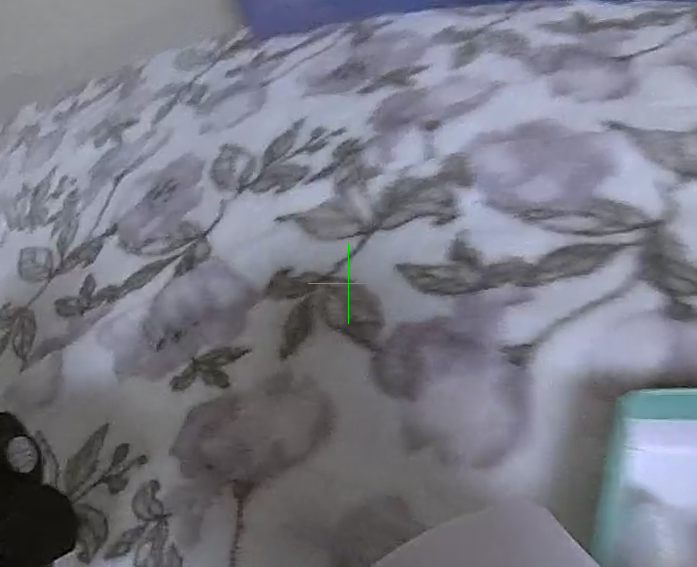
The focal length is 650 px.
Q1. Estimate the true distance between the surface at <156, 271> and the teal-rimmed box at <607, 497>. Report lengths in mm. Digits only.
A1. 242

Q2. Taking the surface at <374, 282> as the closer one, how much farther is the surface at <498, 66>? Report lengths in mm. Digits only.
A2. 69

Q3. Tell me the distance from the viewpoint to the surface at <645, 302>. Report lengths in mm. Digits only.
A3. 200

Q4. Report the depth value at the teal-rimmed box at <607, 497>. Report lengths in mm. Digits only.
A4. 140

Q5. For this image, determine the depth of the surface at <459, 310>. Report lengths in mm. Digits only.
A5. 227

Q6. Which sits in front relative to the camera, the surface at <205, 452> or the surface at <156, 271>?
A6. surface at <205, 452>

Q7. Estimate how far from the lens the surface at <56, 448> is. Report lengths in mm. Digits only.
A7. 266

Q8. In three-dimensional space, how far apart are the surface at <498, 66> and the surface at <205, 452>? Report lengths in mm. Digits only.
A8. 235

